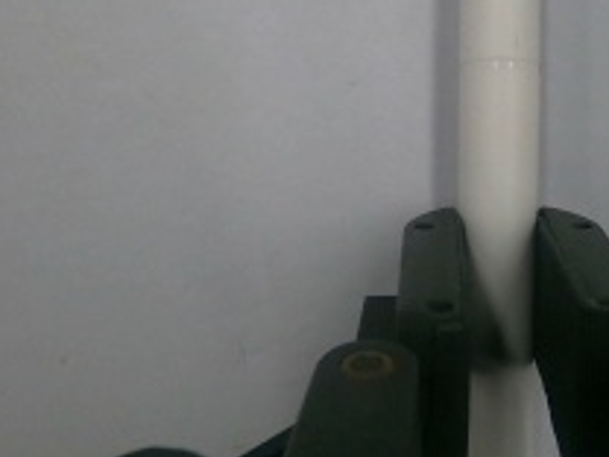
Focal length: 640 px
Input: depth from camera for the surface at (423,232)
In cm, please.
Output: 9 cm from the camera.
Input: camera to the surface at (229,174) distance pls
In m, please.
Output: It's about 0.11 m away.
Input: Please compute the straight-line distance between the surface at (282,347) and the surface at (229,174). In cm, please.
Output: It's about 3 cm.
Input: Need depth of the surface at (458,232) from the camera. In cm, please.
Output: It's roughly 9 cm from the lens.
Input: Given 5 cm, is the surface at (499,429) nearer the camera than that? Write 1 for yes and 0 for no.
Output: 0
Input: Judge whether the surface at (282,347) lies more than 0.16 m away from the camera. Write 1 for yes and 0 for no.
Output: 0
